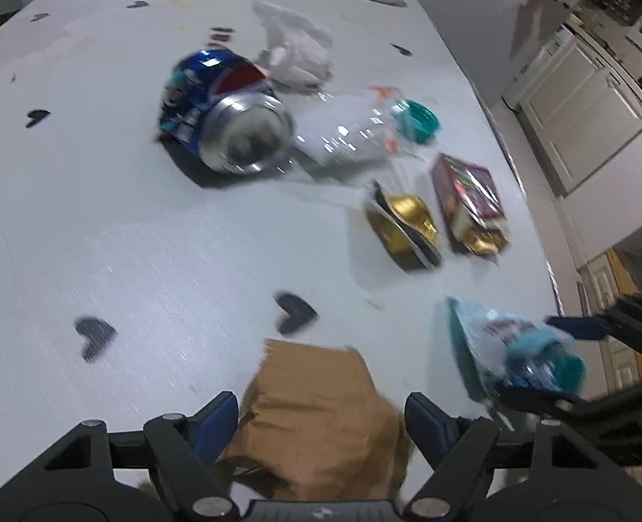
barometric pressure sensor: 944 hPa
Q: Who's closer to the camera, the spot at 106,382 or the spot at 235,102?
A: The spot at 106,382.
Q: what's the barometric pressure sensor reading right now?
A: the barometric pressure sensor is reading 944 hPa.
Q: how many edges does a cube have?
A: twelve edges
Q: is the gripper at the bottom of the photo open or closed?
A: it's open
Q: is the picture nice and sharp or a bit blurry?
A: a bit blurry
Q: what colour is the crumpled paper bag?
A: brown
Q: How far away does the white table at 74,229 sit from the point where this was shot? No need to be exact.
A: 20 cm.
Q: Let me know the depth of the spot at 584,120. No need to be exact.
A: 167 cm.
